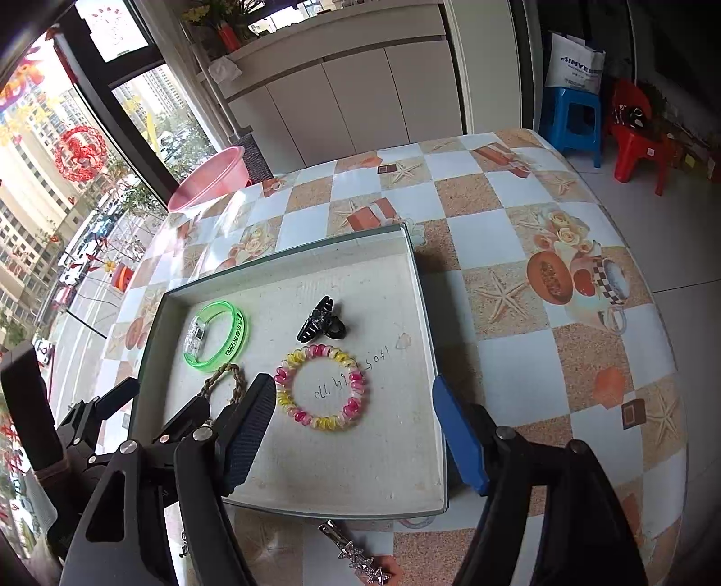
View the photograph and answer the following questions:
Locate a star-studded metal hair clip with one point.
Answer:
(361, 557)

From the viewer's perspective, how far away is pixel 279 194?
1.234 ft

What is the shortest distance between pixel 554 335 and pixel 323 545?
22.4 centimetres

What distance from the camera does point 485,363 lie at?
0.176 m

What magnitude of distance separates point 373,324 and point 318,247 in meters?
0.085

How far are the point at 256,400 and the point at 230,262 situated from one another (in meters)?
0.274

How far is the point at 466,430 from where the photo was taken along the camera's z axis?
3.10 inches

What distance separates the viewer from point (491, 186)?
25.6 centimetres

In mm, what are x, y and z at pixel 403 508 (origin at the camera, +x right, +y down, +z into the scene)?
(32, 126, 139)

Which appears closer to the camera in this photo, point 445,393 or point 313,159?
point 445,393

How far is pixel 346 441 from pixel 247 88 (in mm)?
1458

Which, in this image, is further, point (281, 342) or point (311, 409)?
point (281, 342)

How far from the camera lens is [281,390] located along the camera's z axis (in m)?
0.204

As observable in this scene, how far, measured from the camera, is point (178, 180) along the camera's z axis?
99.0cm

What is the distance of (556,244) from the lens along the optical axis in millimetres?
197

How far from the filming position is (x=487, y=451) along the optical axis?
0.068 metres

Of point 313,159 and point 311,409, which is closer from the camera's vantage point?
point 311,409

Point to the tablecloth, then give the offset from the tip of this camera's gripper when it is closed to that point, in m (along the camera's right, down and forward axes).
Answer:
[532,347], offset (0.128, -0.008, 0.039)

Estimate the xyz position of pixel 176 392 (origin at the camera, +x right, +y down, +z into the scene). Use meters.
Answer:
(-0.187, 0.090, 0.241)
